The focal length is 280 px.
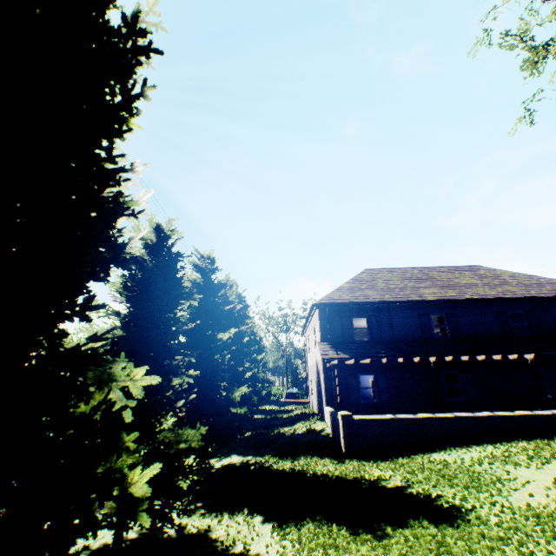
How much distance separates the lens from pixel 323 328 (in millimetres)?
17688

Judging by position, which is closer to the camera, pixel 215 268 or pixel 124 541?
pixel 124 541

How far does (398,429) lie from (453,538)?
6.24 m

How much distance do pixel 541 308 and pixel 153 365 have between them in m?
22.8

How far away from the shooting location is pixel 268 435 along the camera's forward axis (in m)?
16.5

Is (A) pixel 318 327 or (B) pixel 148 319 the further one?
(A) pixel 318 327

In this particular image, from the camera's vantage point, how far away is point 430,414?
11.4 m

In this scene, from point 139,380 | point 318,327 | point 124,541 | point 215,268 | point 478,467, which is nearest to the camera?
point 139,380

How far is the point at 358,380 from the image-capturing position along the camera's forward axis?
54.4 feet

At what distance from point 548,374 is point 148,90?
2350 centimetres

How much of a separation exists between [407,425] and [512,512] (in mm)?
5578

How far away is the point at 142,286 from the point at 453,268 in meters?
24.8

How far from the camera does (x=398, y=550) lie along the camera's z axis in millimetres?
5289

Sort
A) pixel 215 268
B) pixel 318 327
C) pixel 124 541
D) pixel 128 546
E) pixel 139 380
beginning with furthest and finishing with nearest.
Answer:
1. pixel 318 327
2. pixel 215 268
3. pixel 128 546
4. pixel 124 541
5. pixel 139 380

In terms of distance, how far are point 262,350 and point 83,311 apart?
37.9 m

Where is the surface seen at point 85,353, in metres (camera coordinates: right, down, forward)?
(-2.49, 0.97, 3.60)

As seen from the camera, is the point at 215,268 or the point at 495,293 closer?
the point at 215,268

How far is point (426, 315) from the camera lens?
58.5ft

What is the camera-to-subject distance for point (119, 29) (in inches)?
173

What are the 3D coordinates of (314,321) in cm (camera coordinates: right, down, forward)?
(264, 315, 2038)

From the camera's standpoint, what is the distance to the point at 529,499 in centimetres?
626

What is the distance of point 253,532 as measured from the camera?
7.13 m

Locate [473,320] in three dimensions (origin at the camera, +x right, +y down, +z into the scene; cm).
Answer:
(1243, 269, 1772)
